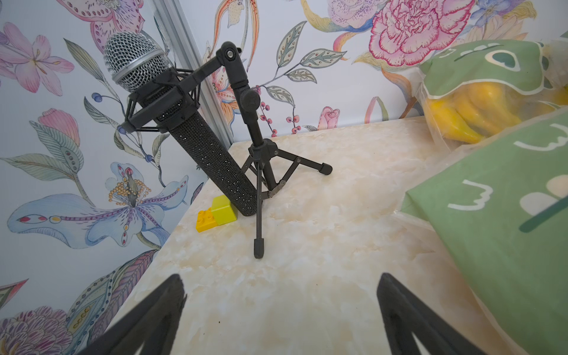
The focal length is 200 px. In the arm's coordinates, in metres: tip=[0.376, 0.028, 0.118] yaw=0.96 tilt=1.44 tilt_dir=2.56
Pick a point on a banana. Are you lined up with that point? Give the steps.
Banana: at (454, 130)
Spot straight below the gripper: below the image
Error right in the image ≈ 0.232 m
Error up in the image ≈ 0.210 m
Image right, in the arm's axes = (cos(yaw), sin(yaw)) = (cos(0.96), sin(0.96)) = (0.574, 0.819)
Image up, in the arm's axes = (-sin(yaw), cos(yaw)) = (-0.819, 0.574)
Move = error right × image right + error up × image up = 0.232 × (0.574, 0.819) + 0.210 × (-0.819, 0.574) = (-0.039, 0.311) m
Goal = tip + move = (0.376, 0.028) + (-0.039, 0.311) = (0.337, 0.339) m
Distance to move = √((-0.039)² + 0.311²) = 0.313 m
Lined up (within 0.02 m)? 0.313 ≥ 0.02, so no
